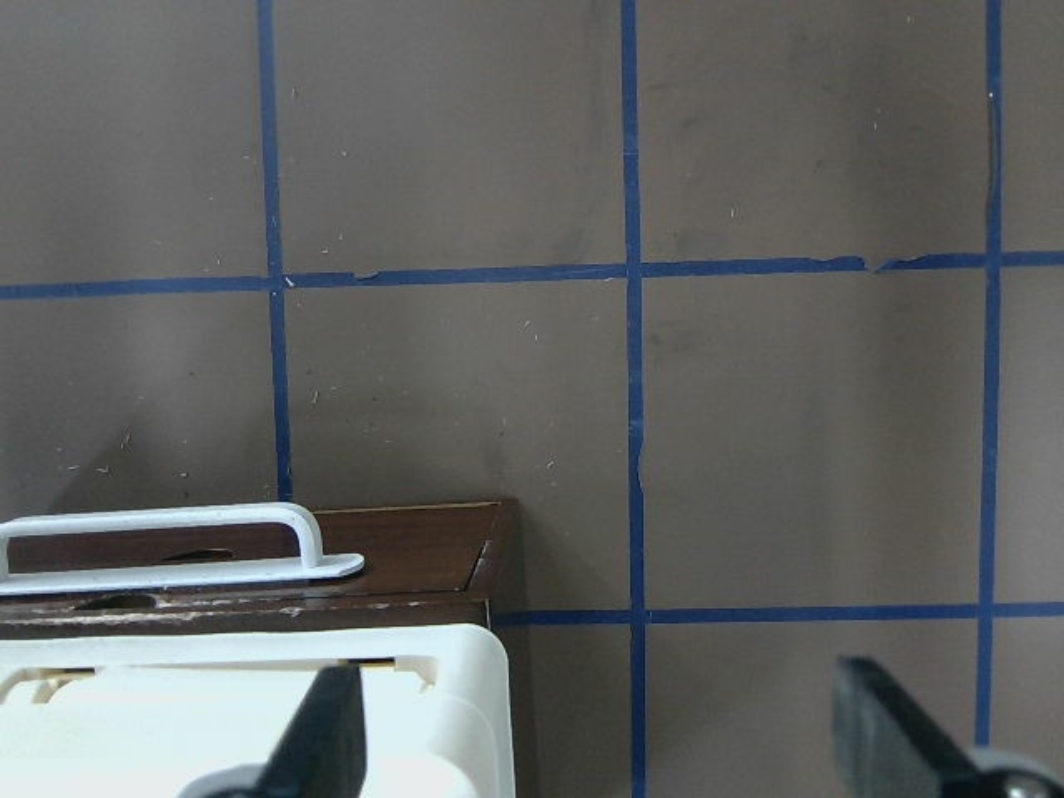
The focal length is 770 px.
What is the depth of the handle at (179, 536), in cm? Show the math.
True span ≈ 3.8 cm
Opposite edges: (178, 508), (182, 585)
Span in pixels = √((182 − 178)² + (585 − 508)²) = 77 px
Distance = focal length × true span / span in pixels = 770 × 3.8 / 77 = 38.0 cm
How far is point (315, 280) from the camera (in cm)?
52.8
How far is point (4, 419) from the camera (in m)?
0.54
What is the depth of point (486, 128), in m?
0.52
